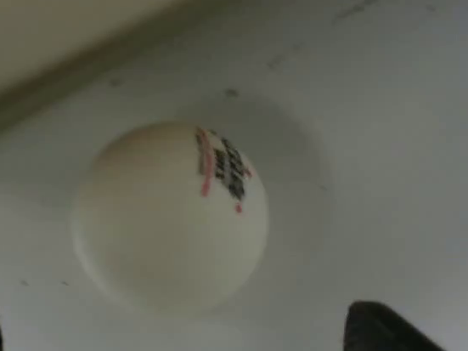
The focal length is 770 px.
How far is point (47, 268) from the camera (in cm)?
16.8
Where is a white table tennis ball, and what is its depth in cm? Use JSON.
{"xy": [169, 206], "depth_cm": 13.7}
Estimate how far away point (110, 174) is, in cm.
14.4
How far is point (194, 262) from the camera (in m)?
0.137
